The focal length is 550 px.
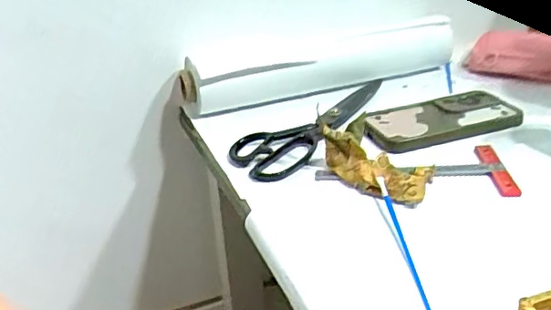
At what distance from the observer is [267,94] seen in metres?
0.65

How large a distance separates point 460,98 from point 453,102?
0.058 feet

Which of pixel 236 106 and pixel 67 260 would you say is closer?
pixel 236 106

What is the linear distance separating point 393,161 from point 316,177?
73 millimetres

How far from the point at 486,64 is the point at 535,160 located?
21.0cm

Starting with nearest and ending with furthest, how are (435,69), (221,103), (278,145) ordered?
(278,145) → (221,103) → (435,69)

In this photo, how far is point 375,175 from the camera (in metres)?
0.47

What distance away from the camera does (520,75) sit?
69.4 cm

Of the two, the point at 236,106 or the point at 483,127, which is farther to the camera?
the point at 236,106

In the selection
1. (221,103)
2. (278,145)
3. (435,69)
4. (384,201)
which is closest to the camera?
(384,201)

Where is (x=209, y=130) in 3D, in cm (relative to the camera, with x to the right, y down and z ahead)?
(-7.8, -2.9, 65.2)

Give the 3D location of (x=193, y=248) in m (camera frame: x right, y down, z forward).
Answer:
(-0.118, 0.135, 0.797)

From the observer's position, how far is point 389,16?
615 mm

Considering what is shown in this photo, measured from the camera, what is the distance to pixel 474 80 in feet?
2.28

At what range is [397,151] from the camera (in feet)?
1.73

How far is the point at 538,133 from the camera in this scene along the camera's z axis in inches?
21.34

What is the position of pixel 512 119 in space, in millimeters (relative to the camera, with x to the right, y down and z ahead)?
(244, -36, 570)

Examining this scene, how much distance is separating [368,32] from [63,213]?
1.454 ft

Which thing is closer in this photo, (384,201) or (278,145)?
(384,201)

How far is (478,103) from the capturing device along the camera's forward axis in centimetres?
58.4

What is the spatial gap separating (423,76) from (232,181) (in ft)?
1.11

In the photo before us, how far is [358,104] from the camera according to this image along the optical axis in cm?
64.7

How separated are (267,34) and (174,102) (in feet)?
0.69
